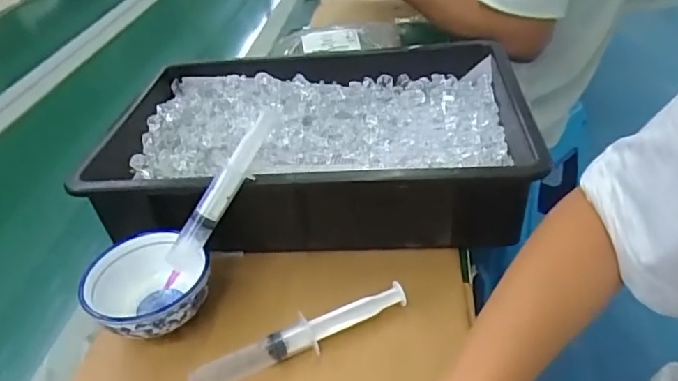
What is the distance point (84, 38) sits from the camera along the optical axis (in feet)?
3.819

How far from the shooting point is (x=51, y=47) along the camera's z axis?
1637 millimetres

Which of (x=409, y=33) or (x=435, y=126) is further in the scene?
(x=409, y=33)

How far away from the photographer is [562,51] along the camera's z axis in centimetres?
90.0

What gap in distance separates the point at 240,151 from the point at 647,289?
300 millimetres

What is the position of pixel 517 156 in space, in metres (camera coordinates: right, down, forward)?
(0.168, -0.032, 0.517)

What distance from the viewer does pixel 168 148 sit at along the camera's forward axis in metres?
0.614

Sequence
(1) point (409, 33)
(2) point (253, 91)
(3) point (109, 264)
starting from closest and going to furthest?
1. (3) point (109, 264)
2. (2) point (253, 91)
3. (1) point (409, 33)

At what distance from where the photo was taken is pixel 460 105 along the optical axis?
600 mm

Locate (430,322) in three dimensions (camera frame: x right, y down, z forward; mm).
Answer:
(72, 104, 436)

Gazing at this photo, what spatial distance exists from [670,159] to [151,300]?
0.395 m

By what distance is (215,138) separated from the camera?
2.108 feet

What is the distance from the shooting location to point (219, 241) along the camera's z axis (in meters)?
0.517

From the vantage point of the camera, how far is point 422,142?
574mm

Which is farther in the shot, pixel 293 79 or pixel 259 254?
pixel 293 79

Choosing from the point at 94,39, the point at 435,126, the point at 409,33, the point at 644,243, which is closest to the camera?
the point at 644,243

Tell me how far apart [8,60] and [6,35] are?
0.070 meters

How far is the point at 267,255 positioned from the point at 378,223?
112mm

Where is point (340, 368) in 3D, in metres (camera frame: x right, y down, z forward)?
(0.001, 0.130, 0.403)

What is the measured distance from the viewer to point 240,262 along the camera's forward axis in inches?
20.30

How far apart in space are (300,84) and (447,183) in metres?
0.298

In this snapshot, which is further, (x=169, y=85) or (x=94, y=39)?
(x=94, y=39)

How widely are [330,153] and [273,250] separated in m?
0.160
